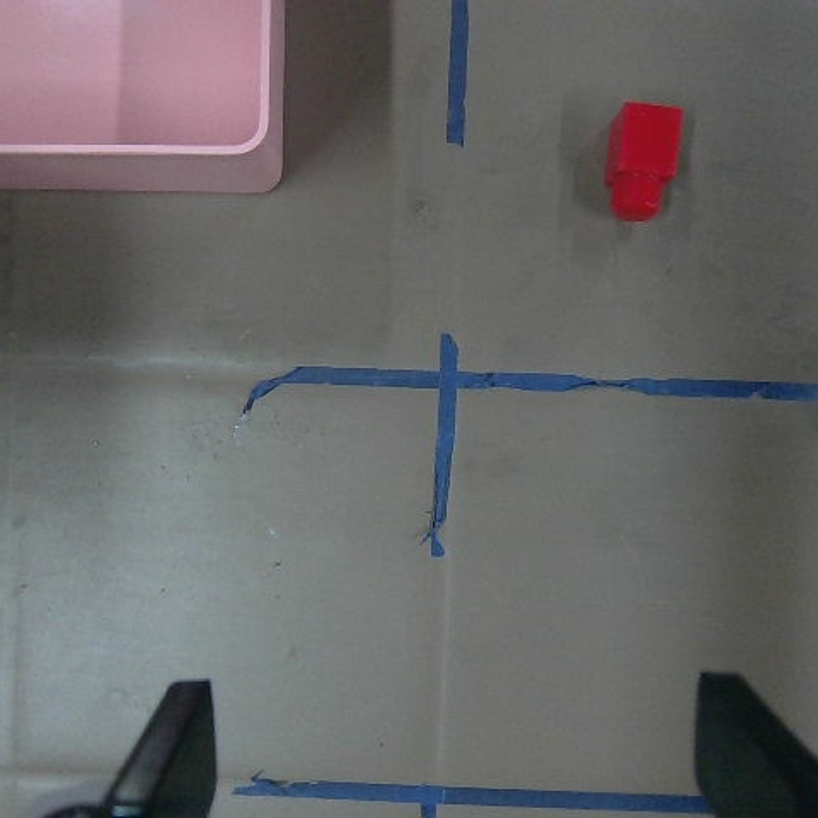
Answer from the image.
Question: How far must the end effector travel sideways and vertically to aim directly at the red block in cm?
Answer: Approximately 12.0 centimeters right and 16.1 centimeters up.

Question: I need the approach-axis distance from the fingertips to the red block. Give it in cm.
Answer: About 28.1 centimeters.

